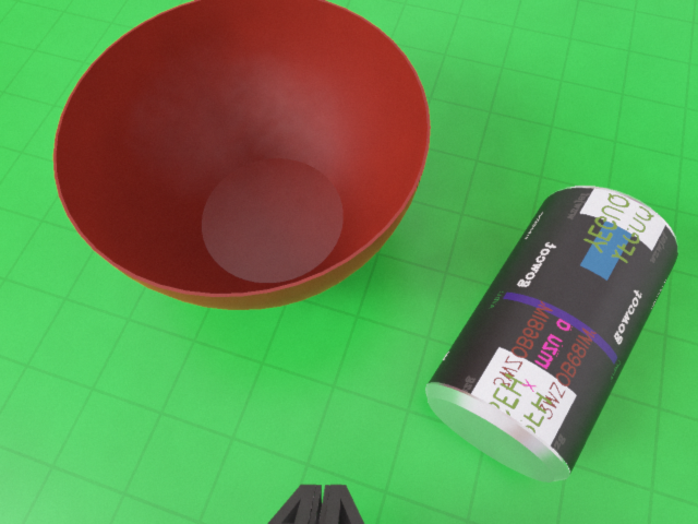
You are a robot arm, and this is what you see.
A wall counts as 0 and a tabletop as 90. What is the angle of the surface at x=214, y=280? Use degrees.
37°
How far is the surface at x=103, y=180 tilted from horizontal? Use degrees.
71°
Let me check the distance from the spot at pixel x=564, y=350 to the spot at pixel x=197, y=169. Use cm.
21.6 cm
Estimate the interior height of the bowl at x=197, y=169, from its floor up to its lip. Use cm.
8.4 cm
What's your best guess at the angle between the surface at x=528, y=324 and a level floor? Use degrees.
21°
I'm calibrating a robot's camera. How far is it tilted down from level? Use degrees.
66°
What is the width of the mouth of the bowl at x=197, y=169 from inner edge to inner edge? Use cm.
15.8 cm
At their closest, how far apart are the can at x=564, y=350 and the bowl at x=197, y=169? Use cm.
5.2 cm
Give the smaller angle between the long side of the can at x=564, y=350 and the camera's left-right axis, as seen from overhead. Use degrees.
55°
